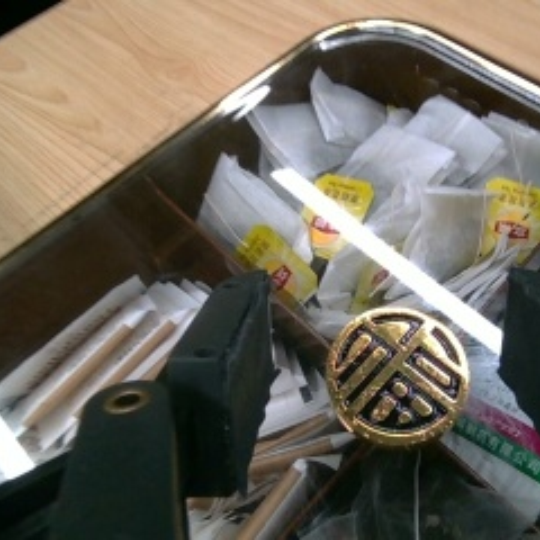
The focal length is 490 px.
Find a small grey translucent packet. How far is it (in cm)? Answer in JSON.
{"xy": [352, 115], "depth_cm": 20.9}
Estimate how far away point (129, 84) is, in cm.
29.1
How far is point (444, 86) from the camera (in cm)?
20.9
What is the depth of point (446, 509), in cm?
12.2
